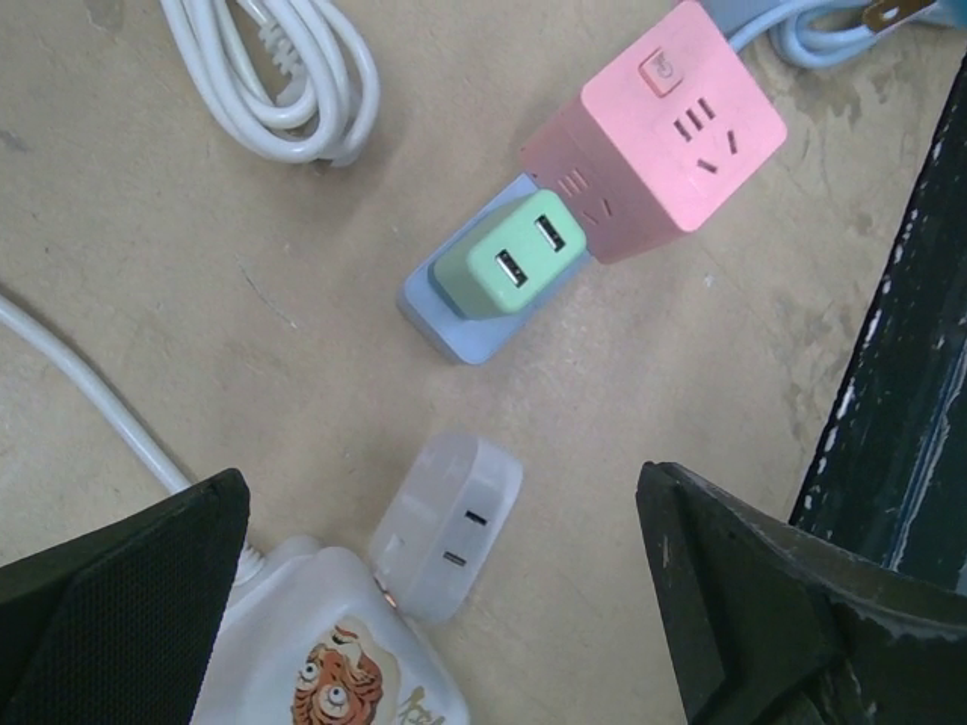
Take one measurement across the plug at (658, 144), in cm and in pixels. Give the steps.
True size ≈ 5.8 cm
Endpoints: (599, 74), (715, 211)
Apparent size = √((715 - 599)² + (211 - 74)²) = 180 px
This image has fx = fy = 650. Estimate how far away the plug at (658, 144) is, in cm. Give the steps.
Depth = focal length × true size / apparent size = 650 × 5.8 / 180 = 20.9 cm
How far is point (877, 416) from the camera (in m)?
0.344
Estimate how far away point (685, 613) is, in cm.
11.8
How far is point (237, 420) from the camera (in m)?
0.247
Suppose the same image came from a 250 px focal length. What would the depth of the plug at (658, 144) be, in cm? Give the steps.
Depth = focal length × true size / apparent size = 250 × 5.8 / 180 = 8.1 cm
